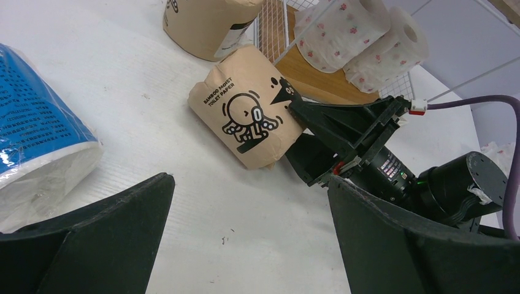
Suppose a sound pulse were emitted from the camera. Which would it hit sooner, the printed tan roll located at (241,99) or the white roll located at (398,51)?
the printed tan roll

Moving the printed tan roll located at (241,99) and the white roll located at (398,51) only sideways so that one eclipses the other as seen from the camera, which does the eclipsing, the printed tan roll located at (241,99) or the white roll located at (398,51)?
the printed tan roll

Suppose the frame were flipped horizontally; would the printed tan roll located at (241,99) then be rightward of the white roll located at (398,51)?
yes

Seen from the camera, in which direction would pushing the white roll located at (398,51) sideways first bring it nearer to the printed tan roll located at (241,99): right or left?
left

